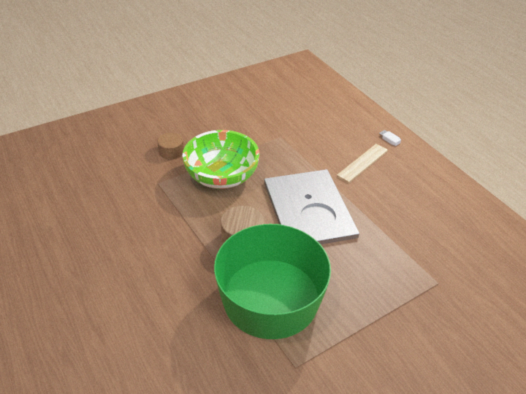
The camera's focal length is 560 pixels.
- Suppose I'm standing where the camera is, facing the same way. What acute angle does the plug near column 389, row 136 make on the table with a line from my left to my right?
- 50°
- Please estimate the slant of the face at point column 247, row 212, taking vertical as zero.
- 90°
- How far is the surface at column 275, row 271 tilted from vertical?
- 90°
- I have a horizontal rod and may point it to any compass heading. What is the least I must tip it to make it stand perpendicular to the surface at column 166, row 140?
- 90°
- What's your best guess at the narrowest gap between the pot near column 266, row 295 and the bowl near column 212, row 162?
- 11.6 centimeters
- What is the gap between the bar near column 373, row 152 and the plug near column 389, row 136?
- 2.1 centimeters
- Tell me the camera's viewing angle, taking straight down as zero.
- 47°
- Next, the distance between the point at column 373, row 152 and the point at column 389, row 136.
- 4.8 centimeters
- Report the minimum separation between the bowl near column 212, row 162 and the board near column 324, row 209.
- 2.1 centimeters
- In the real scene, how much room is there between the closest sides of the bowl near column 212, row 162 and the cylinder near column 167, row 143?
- 3.2 centimeters
